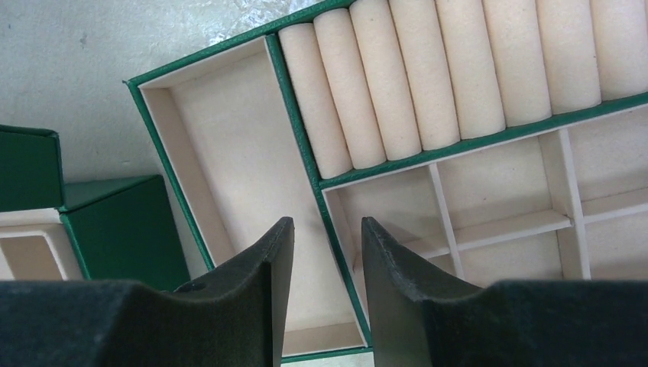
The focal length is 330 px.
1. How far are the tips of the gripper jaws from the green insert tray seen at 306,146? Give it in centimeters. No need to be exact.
4 cm
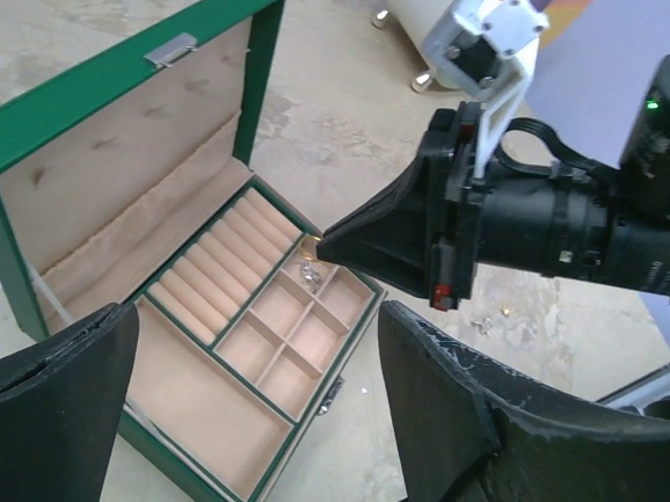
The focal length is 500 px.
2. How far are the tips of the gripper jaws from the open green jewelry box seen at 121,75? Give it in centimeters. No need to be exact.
15 cm
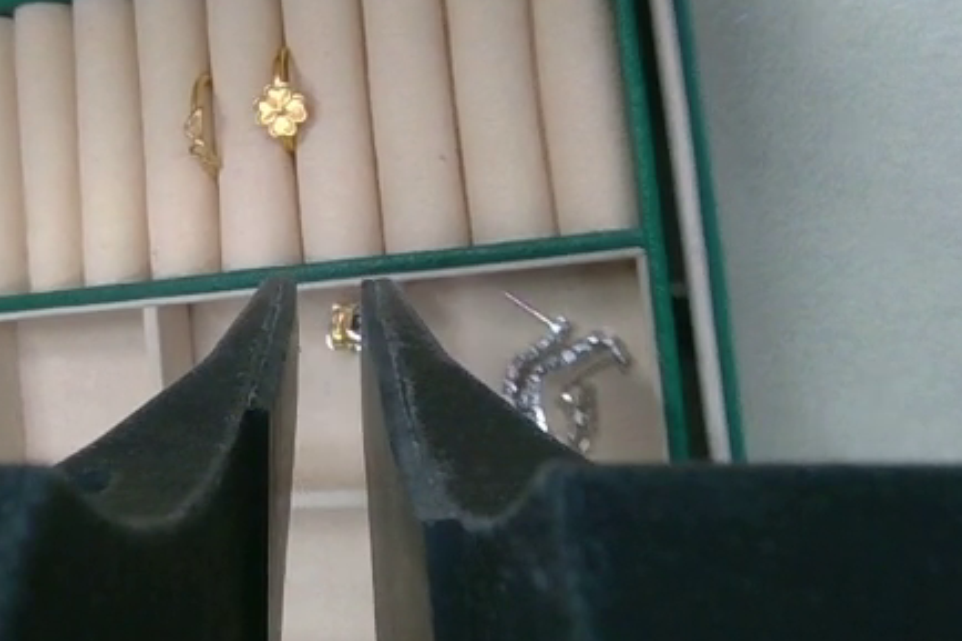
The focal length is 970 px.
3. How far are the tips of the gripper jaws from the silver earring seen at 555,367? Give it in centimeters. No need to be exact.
5 cm
